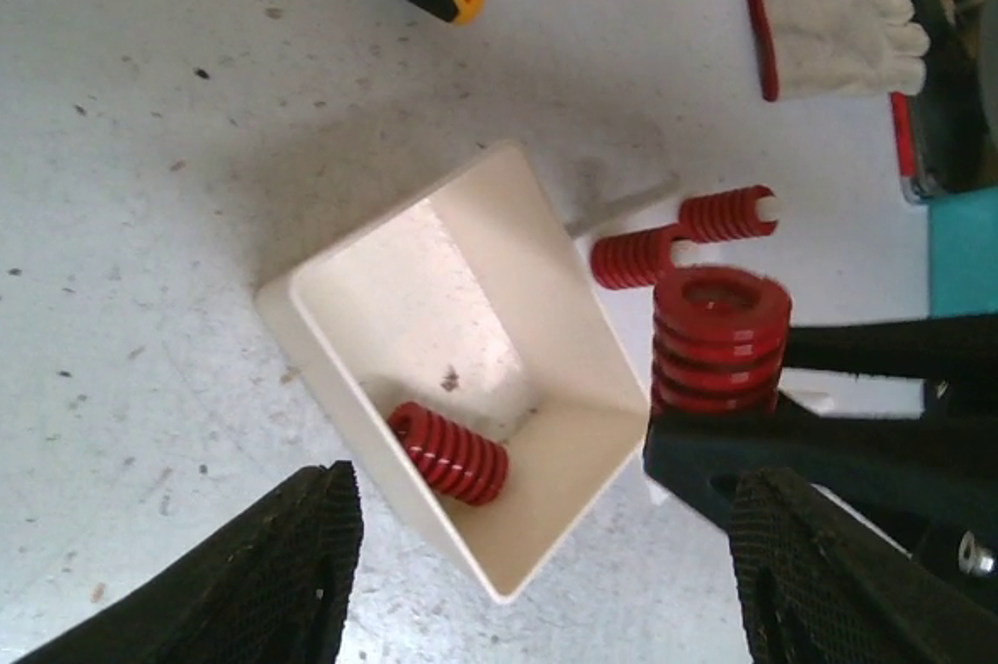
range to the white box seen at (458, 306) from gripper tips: 22.7 cm.
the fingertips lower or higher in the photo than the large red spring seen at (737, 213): Lower.
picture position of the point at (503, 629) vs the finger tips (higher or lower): Lower.
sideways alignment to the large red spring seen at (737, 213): 10.3 cm right.
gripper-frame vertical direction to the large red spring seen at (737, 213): Down.
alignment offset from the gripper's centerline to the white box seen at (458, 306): 4.7 cm left, 8.0 cm down.
